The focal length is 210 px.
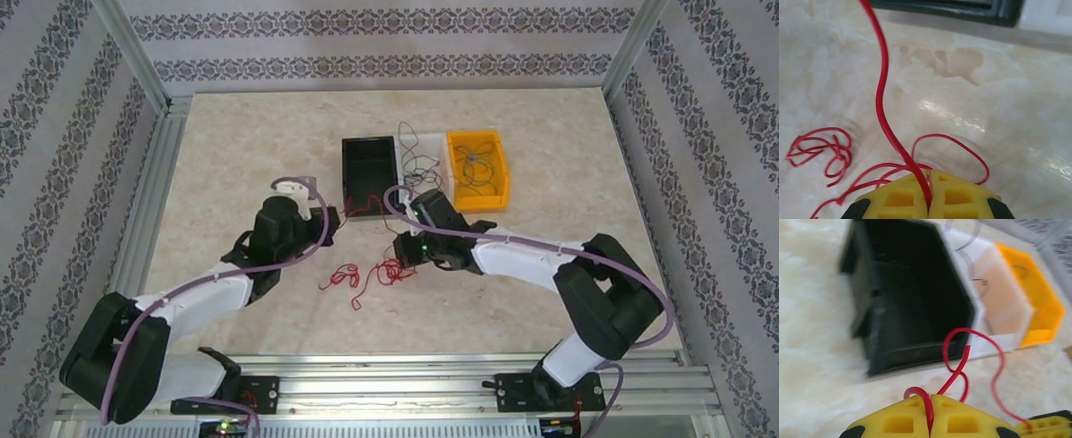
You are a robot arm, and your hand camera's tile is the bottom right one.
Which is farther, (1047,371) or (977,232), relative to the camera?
(977,232)

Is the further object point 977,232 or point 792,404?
point 977,232

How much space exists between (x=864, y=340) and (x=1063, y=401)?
1.215 ft

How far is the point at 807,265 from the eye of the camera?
0.24 meters

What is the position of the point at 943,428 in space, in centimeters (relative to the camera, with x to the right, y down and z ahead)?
(0.5, 3.1, 6.3)

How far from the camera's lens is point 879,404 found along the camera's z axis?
0.21 meters

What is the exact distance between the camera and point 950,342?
0.24 metres

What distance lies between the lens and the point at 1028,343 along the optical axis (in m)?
0.34

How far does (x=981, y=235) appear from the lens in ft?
1.77

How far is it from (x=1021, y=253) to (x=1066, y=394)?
0.29 metres

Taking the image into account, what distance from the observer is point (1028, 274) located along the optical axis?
1.362ft

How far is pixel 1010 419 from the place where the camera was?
0.935ft

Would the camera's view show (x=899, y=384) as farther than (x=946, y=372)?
No

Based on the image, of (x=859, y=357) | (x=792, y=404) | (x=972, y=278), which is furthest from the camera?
(x=972, y=278)

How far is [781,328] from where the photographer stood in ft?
0.64

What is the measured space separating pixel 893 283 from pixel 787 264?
125mm

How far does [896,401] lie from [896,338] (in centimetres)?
7.2

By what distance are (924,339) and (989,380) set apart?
118mm

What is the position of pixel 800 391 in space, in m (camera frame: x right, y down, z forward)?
(-0.108, 0.054, 0.180)

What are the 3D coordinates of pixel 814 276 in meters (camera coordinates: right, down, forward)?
(-0.128, -0.060, 0.240)

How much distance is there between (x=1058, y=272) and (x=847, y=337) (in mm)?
747

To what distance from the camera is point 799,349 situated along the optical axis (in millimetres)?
196

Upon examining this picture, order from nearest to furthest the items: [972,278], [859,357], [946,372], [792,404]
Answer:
[792,404] < [859,357] < [946,372] < [972,278]
